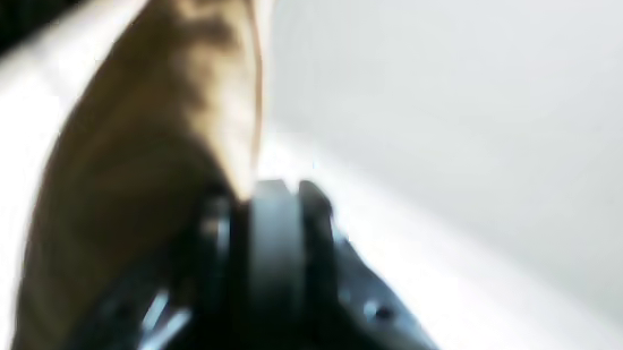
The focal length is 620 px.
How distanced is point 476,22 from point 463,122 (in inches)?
3.57

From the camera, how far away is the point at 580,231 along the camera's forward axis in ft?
2.069

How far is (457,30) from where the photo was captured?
0.559 meters

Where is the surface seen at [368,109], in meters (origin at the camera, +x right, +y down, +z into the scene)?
(0.052, -0.060, 0.608)

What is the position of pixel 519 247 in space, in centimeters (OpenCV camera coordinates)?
(21.1, 7.7, 65.2)

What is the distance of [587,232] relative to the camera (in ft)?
2.063

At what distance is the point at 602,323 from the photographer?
663mm

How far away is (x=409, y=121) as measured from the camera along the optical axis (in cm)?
60.7

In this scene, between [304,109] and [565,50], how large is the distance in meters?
0.232

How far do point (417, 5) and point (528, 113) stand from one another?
140mm

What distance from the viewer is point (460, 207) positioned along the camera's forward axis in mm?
642

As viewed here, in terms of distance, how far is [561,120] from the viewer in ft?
1.901

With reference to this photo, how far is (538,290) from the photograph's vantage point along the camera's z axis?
658mm

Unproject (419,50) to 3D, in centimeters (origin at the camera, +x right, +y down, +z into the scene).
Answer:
(9.2, -10.7, 57.3)

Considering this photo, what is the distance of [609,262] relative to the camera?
642mm
